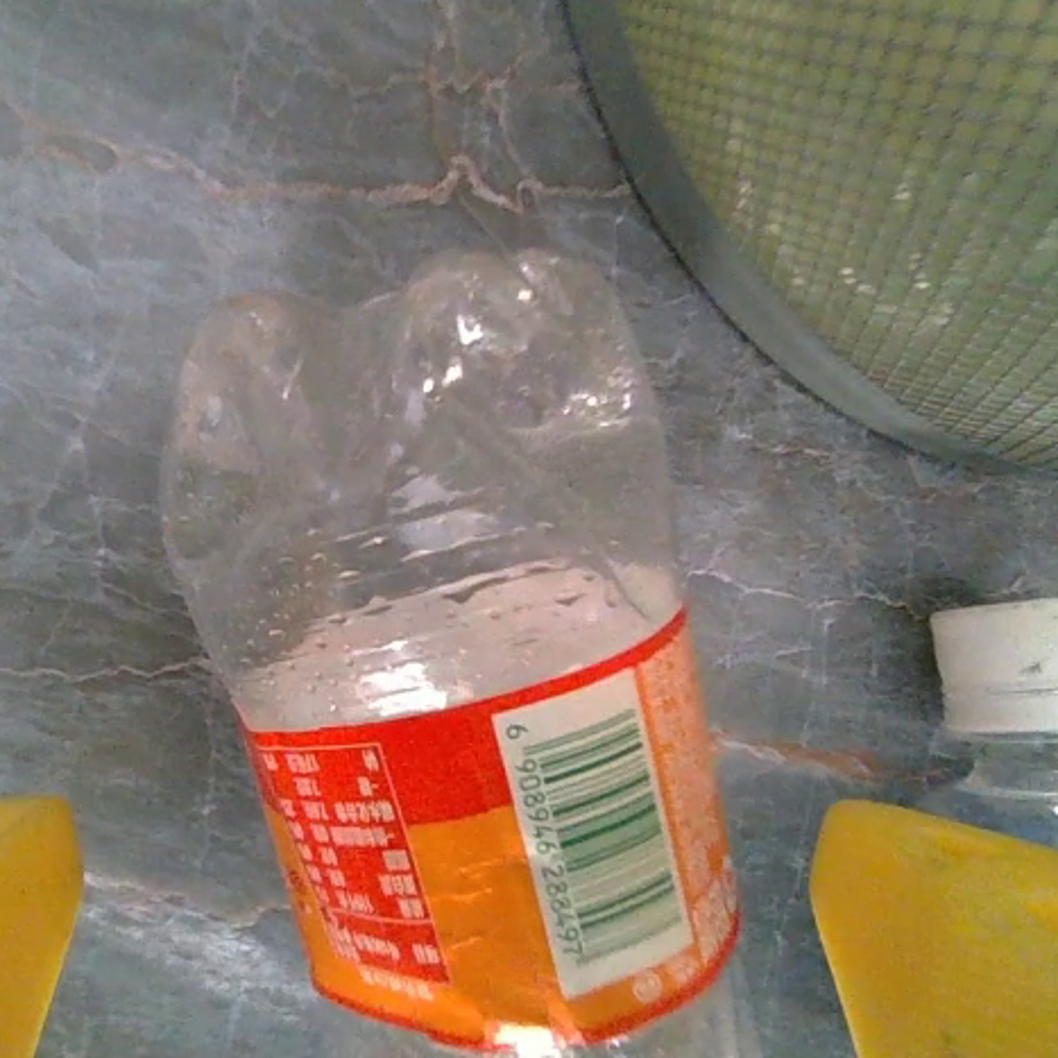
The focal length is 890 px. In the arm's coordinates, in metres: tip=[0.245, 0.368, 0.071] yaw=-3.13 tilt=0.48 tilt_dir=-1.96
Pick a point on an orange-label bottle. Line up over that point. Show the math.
Orange-label bottle: pixel (438, 719)
Going straight down, the gripper lands at: (449, 839)
Gap right in the image ~ -0.001 m
Gap up in the image ~ 0.013 m
Image right, in the arm's axes = (cos(yaw), sin(yaw)) = (cos(-3.13), sin(-3.13)) = (-1.000, -0.012)
Image up, in the arm's axes = (-sin(yaw), cos(yaw)) = (0.012, -1.000)
Move = gap right * image right + gap up * image up = -0.001 * (-1.000, -0.012) + 0.013 * (0.012, -1.000) = (0.001, -0.013) m
Goal = tip + move = (0.245, 0.368) + (0.001, -0.013) = (0.246, 0.355) m
Length of the move = sqrt(0.001**2 + (-0.013)**2) = 0.013 m
Lined up before moving (within 0.02 m)? 0.013 < 0.02, so yes
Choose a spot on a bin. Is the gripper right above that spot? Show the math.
Bin: pixel (891, 175)
Going straight down, the gripper lands at: (449, 839)
Gap right in the image ~ 0.055 m
Gap up in the image ~ 0.074 m
Image right, in the arm's axes = (cos(yaw), sin(yaw)) = (cos(-3.13), sin(-3.13)) = (-1.000, -0.012)
Image up, in the arm's axes = (-sin(yaw), cos(yaw)) = (0.012, -1.000)
Move = gap right * image right + gap up * image up = 0.055 * (-1.000, -0.012) + 0.074 * (0.012, -1.000) = (-0.054, -0.075) m
Goal = tip + move = (0.245, 0.368) + (-0.054, -0.075) = (0.191, 0.293) m
Length of the move = sqrt((-0.054)**2 + (-0.075)**2) = 0.092 m
Lined up (within 0.02 m)? 0.092 >= 0.02, so no
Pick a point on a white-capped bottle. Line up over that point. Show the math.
White-capped bottle: pixel (1050, 696)
Going straight down, the gripper lands at: (449, 839)
Gap right in the image ~ 0.106 m
Gap up in the image ~ 0.003 m
Image right, in the arm's axes = (cos(yaw), sin(yaw)) = (cos(-3.13), sin(-3.13)) = (-1.000, -0.012)
Image up, in the arm's axes = (-sin(yaw), cos(yaw)) = (0.012, -1.000)
Move = gap right * image right + gap up * image up = 0.106 * (-1.000, -0.012) + 0.003 * (0.012, -1.000) = (-0.106, -0.004) m
Goal = tip + move = (0.245, 0.368) + (-0.106, -0.004) = (0.139, 0.364) m
Length of the move = sqrt((-0.106)**2 + (-0.004)**2) = 0.106 m
Lined up before moving (within 0.02 m)? 0.106 >= 0.02, so no
